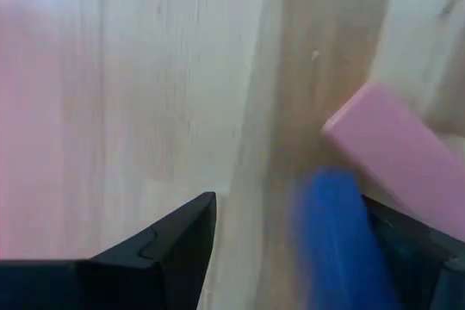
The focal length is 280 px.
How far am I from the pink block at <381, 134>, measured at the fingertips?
0.045 m.

